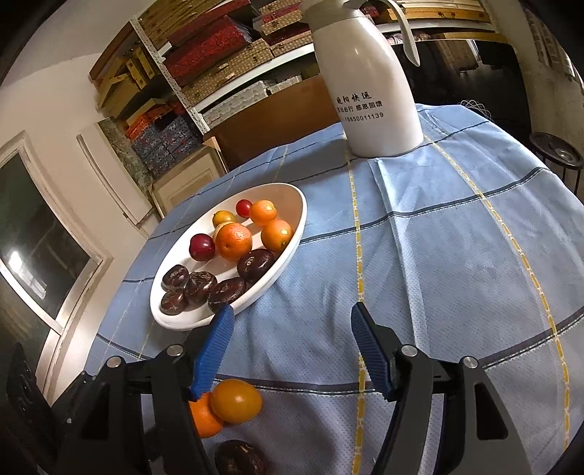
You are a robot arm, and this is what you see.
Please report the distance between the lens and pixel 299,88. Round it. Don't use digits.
Ninety centimetres.

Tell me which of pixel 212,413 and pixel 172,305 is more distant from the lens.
Pixel 172,305.

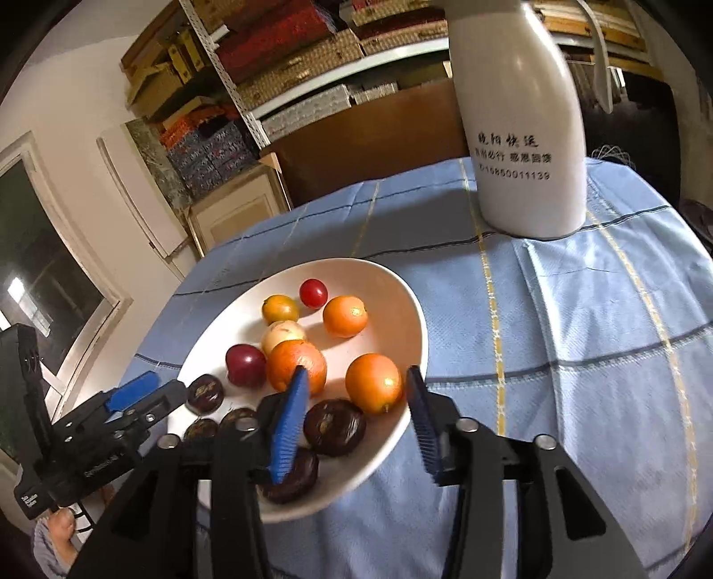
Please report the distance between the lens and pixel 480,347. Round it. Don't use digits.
Nineteen centimetres.

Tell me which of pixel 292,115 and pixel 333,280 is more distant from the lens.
Pixel 292,115.

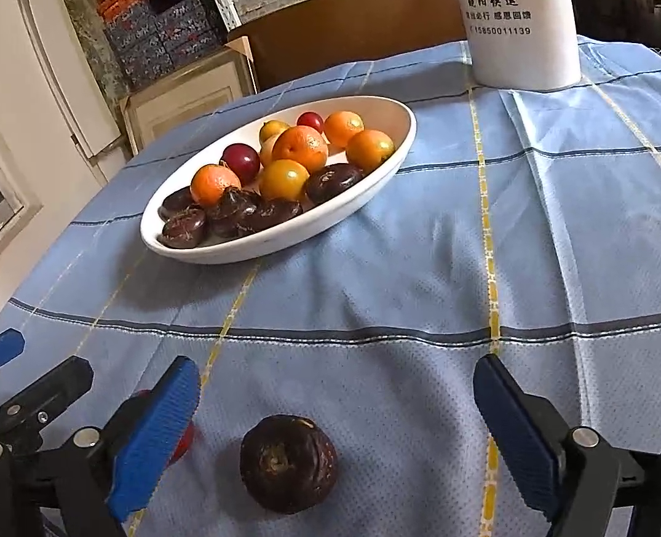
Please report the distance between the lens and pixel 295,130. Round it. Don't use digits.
Thirty centimetres.

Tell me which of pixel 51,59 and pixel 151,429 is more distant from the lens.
Pixel 51,59.

